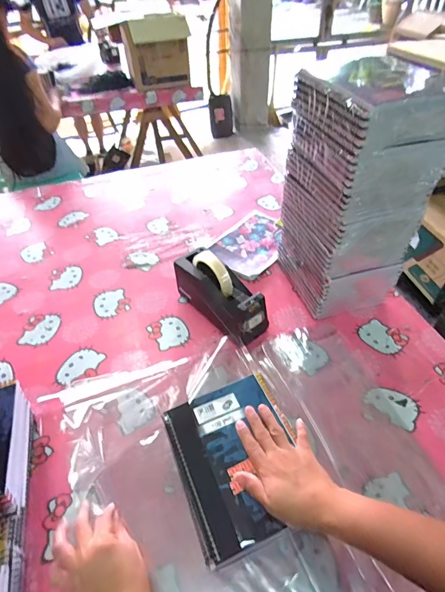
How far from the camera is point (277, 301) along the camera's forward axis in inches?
29.29

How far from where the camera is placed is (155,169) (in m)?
1.21

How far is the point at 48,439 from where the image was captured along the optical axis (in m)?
0.55

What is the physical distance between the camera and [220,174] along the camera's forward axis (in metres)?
1.14

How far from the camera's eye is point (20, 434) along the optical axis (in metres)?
0.47

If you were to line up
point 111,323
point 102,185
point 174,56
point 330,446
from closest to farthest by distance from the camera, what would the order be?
1. point 330,446
2. point 111,323
3. point 102,185
4. point 174,56

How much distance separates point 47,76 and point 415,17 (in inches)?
74.51

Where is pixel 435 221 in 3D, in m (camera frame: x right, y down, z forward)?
(0.928, -0.324, 1.558)

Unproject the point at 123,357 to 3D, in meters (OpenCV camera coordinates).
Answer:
(-0.183, 0.114, 0.659)

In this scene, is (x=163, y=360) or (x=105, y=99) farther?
(x=105, y=99)

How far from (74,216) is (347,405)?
85.5 cm

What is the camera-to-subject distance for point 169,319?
718 mm

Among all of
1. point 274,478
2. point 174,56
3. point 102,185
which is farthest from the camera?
point 174,56

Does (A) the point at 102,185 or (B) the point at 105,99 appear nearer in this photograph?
(A) the point at 102,185

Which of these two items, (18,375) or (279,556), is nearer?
(279,556)

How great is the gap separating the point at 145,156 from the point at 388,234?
222.6cm

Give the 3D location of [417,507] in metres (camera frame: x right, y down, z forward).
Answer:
(0.257, 0.278, 0.470)

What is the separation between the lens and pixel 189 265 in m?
0.69

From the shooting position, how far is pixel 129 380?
61.5 cm

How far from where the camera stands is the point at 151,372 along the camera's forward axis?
63.3 centimetres

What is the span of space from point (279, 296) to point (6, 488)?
55.2cm

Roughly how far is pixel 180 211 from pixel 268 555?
80.3 cm

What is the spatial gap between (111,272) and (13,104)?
119.3 cm
